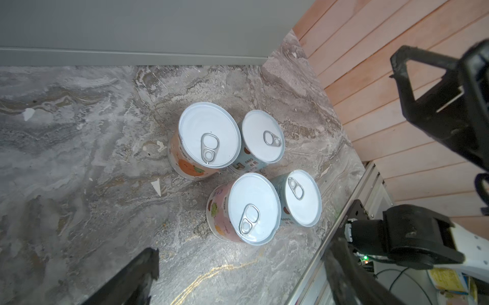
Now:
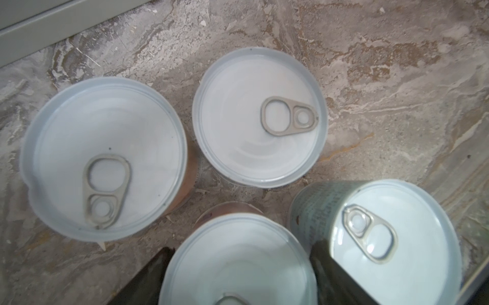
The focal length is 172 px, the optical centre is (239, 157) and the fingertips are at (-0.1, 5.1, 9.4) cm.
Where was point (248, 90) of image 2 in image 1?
[259, 125]
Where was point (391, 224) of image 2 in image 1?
[302, 187]
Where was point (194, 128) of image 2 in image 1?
[242, 133]
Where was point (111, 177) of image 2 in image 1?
[211, 143]
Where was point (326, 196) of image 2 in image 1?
[279, 178]
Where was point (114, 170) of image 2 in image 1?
[213, 141]
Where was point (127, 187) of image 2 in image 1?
[217, 149]
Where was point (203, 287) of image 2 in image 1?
[240, 199]
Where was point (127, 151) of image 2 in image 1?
[218, 135]
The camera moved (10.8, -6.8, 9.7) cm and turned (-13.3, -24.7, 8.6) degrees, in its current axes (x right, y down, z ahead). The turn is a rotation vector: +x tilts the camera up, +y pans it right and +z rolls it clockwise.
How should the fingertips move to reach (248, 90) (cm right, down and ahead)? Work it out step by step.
Match in image 1: (259, 125)
Lens distortion: small
Corrected for the turn = (259, 125) rotated by (13.3, 24.7, -8.6) degrees = (339, 61)
Disparity in x = 339 - 248 = 91 px
Pixels from centre = 339 - 239 = 100 px
Depth = (focal length · move right - pixels from centre · move ahead) / disparity = (172 · 10.8 - 100 · 9.7) / 91 = (1857.6 - 970) / 91 = 887.6 / 91 = 9.8 cm
Right of the camera ≈ 0.5 cm
Down from the camera ≈ -3.5 cm
From the fingertips = (right, down, depth) - fingertips = (0.5, -3.5, 9.8) - (-0.1, 5.1, 9.4) = (0.6, -8.6, 0.4) cm
Between the fingers? no
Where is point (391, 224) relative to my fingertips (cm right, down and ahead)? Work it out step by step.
Match in image 1: (302, 187)
Lens distortion: small
Corrected for the turn = (302, 187) rotated by (13.3, 24.7, -8.6) degrees = (411, 130)
Disparity in y = 130 - 224 = -94 px
Pixels from centre = 130 - 157 = -27 px
Depth = (focal length · move down - pixels from centre · move ahead) / disparity = (172 · (-6.8) - (-27) · 9.7) / (-94) = (-1169.6 - (-261.9)) / (-94) = -907.7 / (-94) = 9.7 cm
Right of the camera ≈ 8.6 cm
Down from the camera ≈ 3.5 cm
From the fingertips = (right, down, depth) - fingertips = (8.6, 3.5, 9.7) - (-0.1, 5.1, 9.4) = (8.7, -1.6, 0.3) cm
Between the fingers? no
